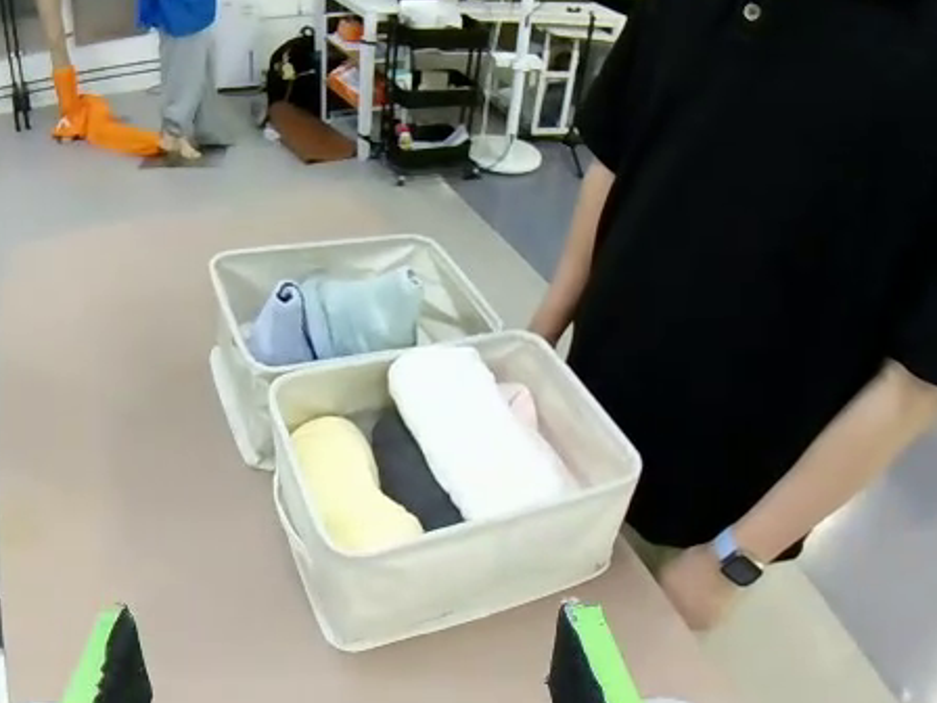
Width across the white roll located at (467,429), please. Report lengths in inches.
approx. 3.6 in

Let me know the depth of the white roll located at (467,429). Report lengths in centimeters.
approx. 65.9 cm

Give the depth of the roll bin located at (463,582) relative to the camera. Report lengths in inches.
approx. 23.8 in

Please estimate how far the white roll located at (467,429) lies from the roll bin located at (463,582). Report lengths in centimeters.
approx. 13.5 cm

